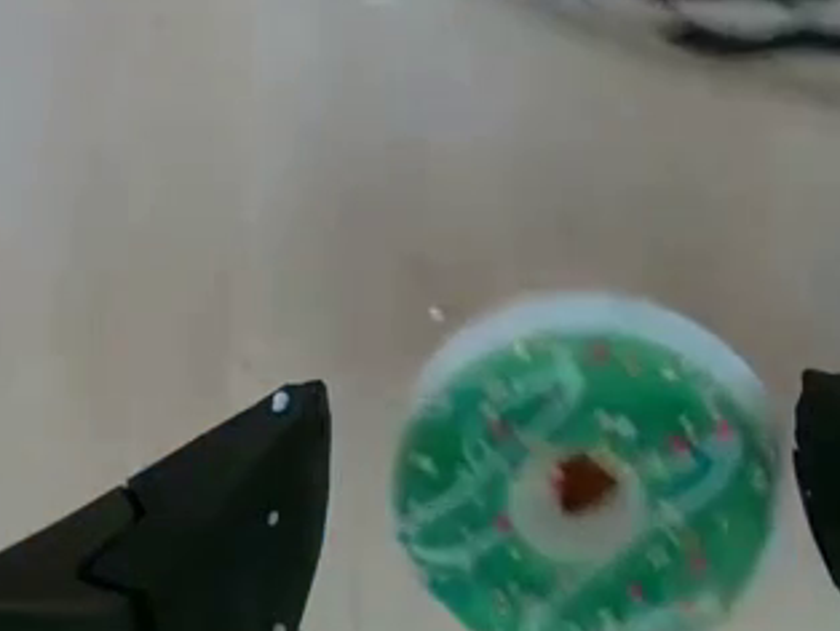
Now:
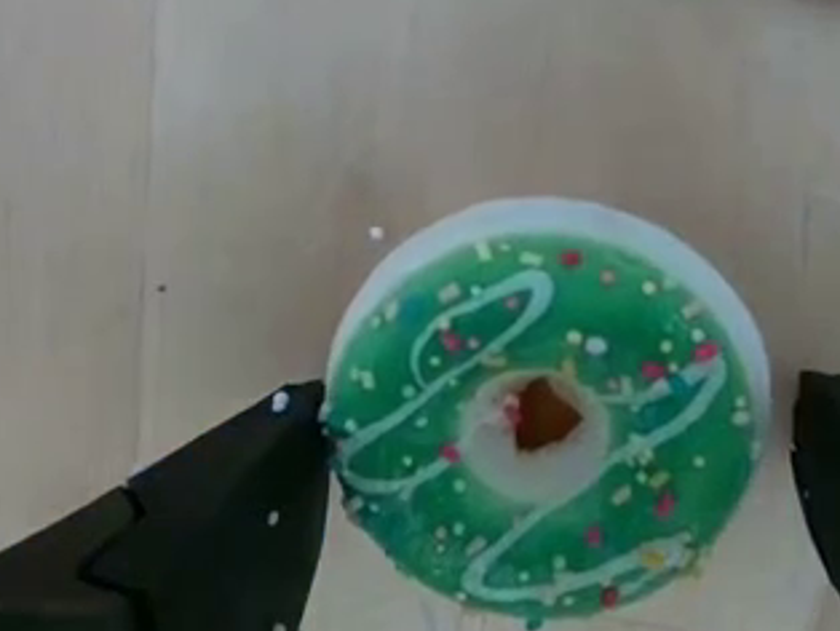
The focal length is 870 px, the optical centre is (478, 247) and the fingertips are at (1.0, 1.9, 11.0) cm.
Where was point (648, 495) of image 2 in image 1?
[682, 555]
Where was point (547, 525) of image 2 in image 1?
[593, 584]
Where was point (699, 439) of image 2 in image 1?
[723, 505]
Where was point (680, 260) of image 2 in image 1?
[701, 347]
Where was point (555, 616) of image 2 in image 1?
out of view
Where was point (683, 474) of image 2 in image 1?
[711, 536]
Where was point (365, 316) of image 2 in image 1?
[422, 406]
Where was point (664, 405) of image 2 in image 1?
[690, 474]
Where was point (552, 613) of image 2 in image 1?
out of view
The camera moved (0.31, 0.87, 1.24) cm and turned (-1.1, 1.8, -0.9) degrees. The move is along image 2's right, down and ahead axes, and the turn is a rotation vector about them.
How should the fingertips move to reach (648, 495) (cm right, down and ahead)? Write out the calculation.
In image 1: (682, 555)
Lens distortion: small
With the camera's turn undone = (682, 555) rotated by (1.1, -1.8, 0.9) degrees = (647, 537)
Disparity in y = 537 - 495 = 42 px
Pixels from centre = 537 - 247 = 290 px
Depth = (focal length * move down - pixels from centre * move ahead) / disparity = (870 * 0.87 - 290 * 1.24) / 42 = (756.9 - 359.6) / 42 = 397.3 / 42 = 9.5 cm
Right of the camera = (x - centre x) * depth / focal length = (648 - 478) * 9.5 / 870 = 1.9 cm
Down from the camera = (y - centre y) * depth / focal length = (495 - 247) * 9.5 / 870 = 2.7 cm
Offset = (right, down, depth) - fingertips = (1.9, 2.7, 9.5) - (1.0, 1.9, 11.0) = (0.9, 0.8, -1.5) cm
Between the fingers? yes
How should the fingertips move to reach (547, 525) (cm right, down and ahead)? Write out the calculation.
In image 1: (593, 584)
Lens distortion: small
With the camera's turn undone = (593, 584) rotated by (1.1, -1.8, 0.9) degrees = (559, 565)
Disparity in y = 565 - 525 = 40 px
Pixels from centre = 565 - 247 = 318 px
Depth = (focal length * move down - pixels from centre * move ahead) / disparity = (870 * 0.87 - 318 * 1.24) / 40 = (756.9 - 394.32) / 40 = 362.58 / 40 = 9.1 cm
Right of the camera = (x - centre x) * depth / focal length = (547 - 478) * 9.1 / 870 = 0.7 cm
Down from the camera = (y - centre y) * depth / focal length = (525 - 247) * 9.1 / 870 = 2.9 cm
Offset = (right, down, depth) - fingertips = (0.7, 2.9, 9.1) - (1.0, 1.9, 11.0) = (-0.3, 1.0, -1.9) cm
Between the fingers? yes
